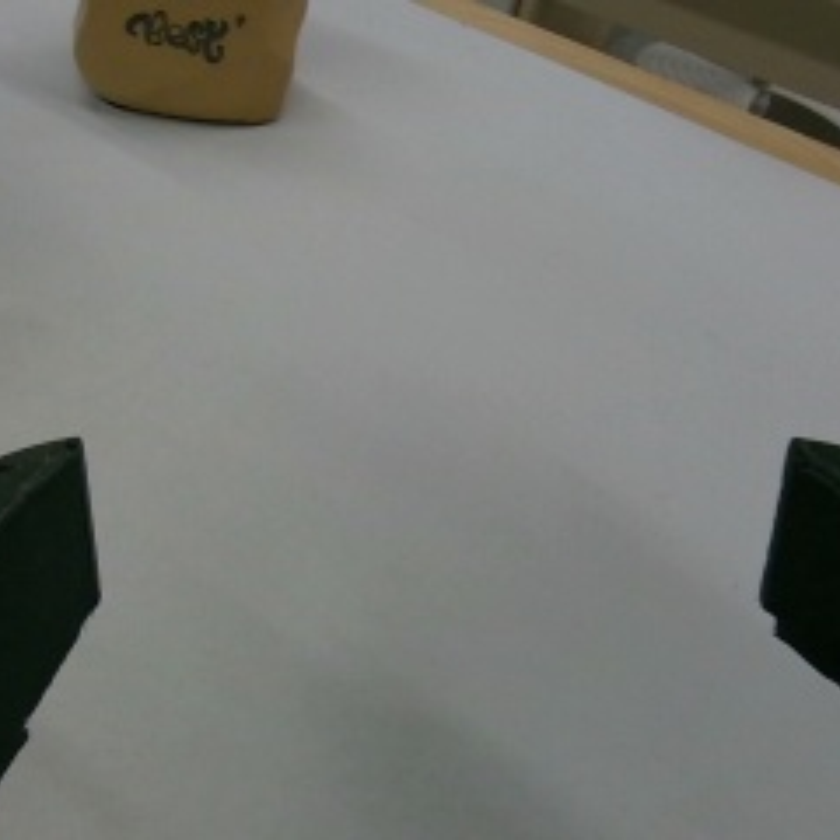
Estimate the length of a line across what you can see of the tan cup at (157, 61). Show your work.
Physical span ≈ 7.4 cm
Endpoints: (78, 61), (292, 61)
Span in pixels = 292 − 78 = 214 px
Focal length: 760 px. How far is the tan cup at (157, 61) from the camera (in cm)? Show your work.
Depth = focal length × physical span ÷ span in pixels = 760 × 7.4 ÷ 214 = 26.3 cm
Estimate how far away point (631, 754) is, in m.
0.142
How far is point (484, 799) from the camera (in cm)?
13.3
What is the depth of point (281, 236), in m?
0.237
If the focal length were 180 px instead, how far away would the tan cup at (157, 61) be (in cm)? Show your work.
Depth = focal length × physical span ÷ span in pixels = 180 × 7.4 ÷ 214 = 6.2 cm
